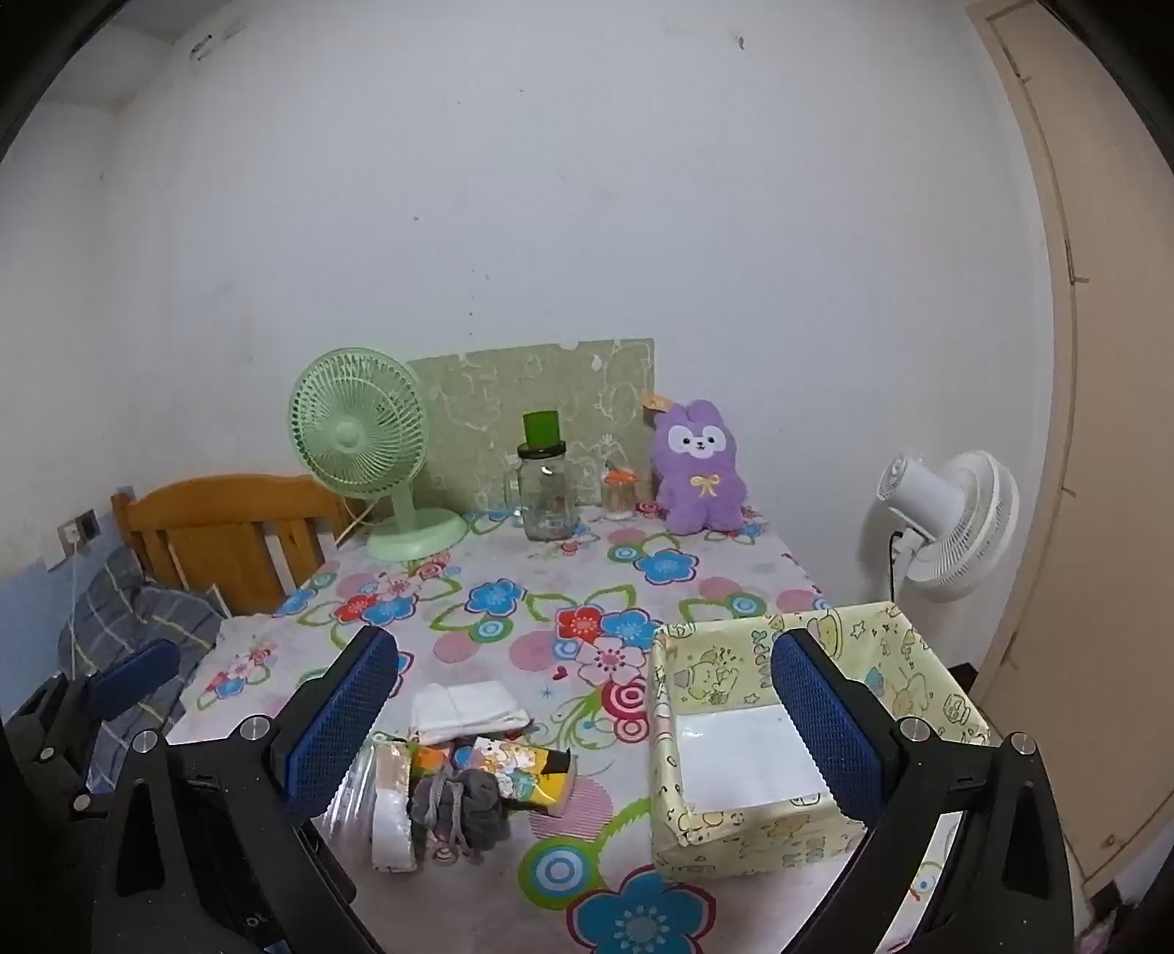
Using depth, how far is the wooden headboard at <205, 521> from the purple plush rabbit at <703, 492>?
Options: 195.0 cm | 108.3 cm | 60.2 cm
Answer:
108.3 cm
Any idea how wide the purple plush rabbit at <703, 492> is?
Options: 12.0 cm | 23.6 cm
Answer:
12.0 cm
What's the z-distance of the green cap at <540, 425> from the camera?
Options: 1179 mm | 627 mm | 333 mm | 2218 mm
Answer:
627 mm
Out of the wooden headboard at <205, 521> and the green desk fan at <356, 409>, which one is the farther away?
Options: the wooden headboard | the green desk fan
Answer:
the wooden headboard
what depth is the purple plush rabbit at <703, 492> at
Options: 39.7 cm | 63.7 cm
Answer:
63.7 cm
